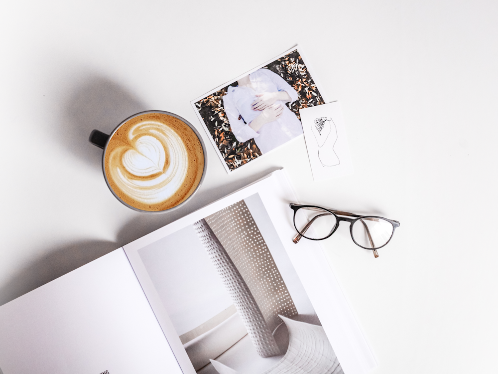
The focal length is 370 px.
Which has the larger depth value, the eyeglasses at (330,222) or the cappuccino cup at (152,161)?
The eyeglasses sits farther back.
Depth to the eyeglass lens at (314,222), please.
That's 46.0 centimetres.
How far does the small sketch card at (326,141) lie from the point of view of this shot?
That's 46.0 centimetres.
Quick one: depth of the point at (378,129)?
Depth: 46.4 centimetres.
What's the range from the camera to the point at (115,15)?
It's about 44.8 centimetres away.
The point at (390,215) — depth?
Roughly 46.7 centimetres.
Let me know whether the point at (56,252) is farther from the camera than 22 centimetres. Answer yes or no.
Yes.
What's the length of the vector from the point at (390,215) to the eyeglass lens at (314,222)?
I'd say 9.7 centimetres.
